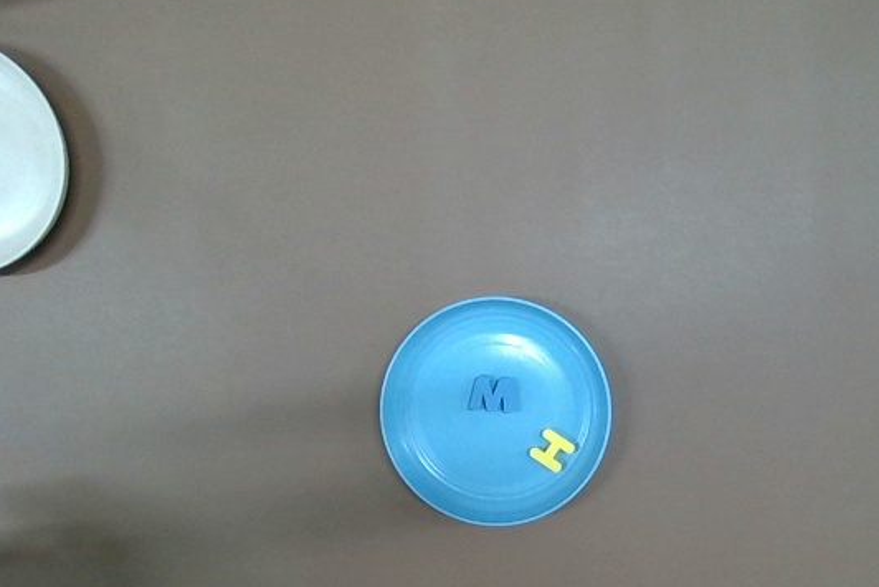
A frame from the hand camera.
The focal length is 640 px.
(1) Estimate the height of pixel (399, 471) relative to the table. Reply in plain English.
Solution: It's 26 mm up.
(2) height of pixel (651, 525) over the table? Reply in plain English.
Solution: Its height is 0 mm.
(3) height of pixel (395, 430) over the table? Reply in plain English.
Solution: Its height is 18 mm.
